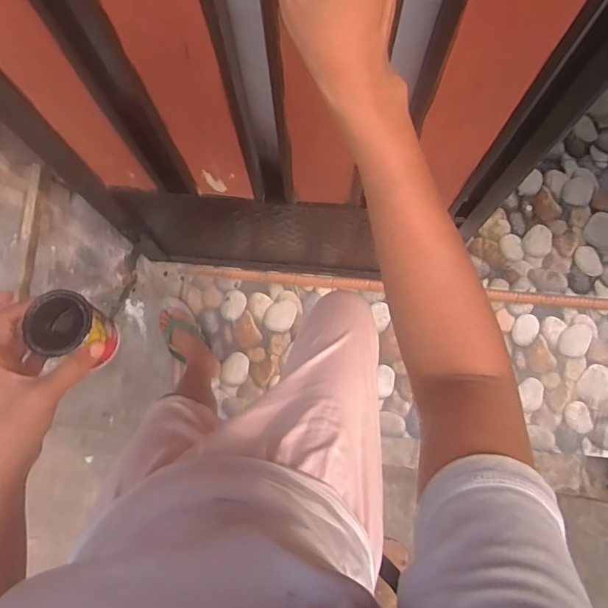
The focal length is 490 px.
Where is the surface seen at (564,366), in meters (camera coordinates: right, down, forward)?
(0.703, 0.170, 1.331)

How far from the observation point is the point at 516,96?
1.781ft

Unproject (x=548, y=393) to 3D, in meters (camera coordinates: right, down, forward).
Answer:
(0.658, 0.241, 1.333)

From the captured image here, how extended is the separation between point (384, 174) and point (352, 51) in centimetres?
7.0

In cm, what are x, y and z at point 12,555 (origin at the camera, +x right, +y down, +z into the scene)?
(-23.1, 20.0, 39.3)

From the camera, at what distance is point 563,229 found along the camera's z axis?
4.508 feet

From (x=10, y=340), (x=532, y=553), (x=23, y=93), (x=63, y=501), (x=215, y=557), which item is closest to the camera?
(x=532, y=553)

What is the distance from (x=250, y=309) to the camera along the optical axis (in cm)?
136.6

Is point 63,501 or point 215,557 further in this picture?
point 63,501

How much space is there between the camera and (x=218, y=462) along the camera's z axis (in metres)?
0.506

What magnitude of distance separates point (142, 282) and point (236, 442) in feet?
3.040

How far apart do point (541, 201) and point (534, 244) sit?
139 mm

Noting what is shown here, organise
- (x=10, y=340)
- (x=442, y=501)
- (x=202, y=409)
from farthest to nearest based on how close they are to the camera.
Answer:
(x=202, y=409) > (x=10, y=340) > (x=442, y=501)

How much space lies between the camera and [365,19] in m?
0.258

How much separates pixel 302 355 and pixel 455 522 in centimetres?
48.7

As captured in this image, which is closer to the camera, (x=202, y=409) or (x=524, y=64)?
(x=524, y=64)

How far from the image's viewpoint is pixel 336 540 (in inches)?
18.80

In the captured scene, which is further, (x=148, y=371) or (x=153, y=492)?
(x=148, y=371)

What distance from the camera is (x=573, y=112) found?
564 mm

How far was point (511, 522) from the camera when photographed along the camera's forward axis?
23.2 centimetres

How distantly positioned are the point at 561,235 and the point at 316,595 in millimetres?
1362

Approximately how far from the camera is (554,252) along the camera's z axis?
1362 millimetres

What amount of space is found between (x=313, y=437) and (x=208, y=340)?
2.677ft
